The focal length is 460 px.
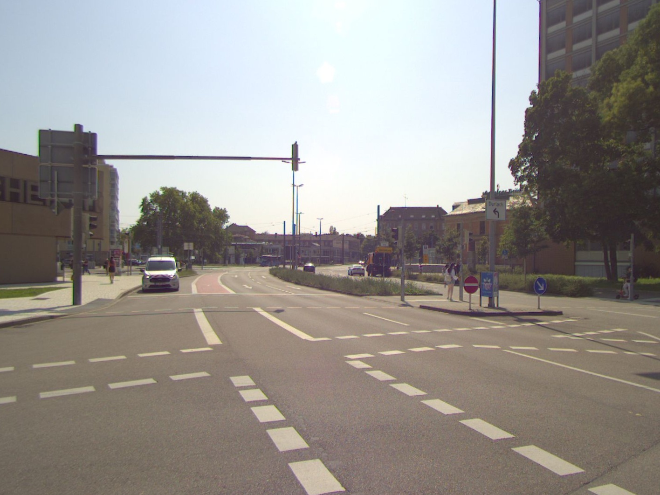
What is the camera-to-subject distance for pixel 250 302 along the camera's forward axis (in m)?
15.8

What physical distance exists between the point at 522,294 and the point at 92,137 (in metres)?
21.8

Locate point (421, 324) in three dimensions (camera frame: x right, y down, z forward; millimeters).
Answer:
(2251, 1821, 11242)

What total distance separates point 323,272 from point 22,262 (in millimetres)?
19553

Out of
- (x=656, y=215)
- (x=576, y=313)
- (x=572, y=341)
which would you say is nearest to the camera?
(x=572, y=341)

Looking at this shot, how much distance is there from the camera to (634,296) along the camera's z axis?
24.5 m

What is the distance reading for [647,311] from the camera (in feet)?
55.2

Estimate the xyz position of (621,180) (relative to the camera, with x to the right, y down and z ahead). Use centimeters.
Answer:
(1895, -420, 2968)

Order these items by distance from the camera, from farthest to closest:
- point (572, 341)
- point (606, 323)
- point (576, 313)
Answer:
point (576, 313), point (606, 323), point (572, 341)

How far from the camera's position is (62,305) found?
14900 millimetres

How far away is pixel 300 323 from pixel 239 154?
32.0ft

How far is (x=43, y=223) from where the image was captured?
29.2m

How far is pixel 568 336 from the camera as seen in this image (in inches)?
386

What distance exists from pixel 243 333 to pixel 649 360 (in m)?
7.20

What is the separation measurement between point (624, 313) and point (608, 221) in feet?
62.9

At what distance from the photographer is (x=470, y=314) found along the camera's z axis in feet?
46.1

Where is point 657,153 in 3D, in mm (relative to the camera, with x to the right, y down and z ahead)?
(21123, -5787, 29428)

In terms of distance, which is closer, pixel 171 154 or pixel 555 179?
pixel 171 154

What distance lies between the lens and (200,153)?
58.6 feet

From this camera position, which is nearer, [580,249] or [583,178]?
[583,178]

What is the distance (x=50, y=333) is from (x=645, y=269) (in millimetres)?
49331

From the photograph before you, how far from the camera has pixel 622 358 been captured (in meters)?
7.58

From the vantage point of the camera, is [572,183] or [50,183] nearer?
[50,183]
